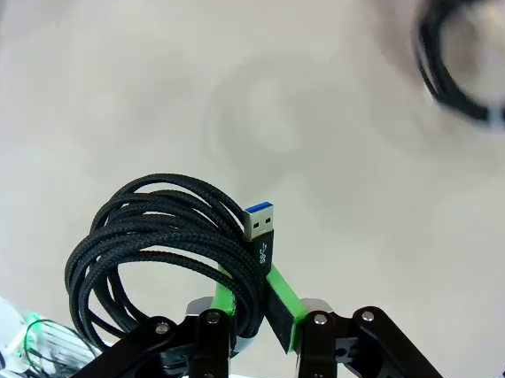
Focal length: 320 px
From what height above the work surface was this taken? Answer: 0.285 m
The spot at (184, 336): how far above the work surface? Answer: 0.207 m
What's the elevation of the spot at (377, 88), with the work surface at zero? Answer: 0.000 m
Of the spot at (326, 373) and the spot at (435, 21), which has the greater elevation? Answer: The spot at (326, 373)
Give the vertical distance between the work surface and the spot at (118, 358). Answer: 0.224 m
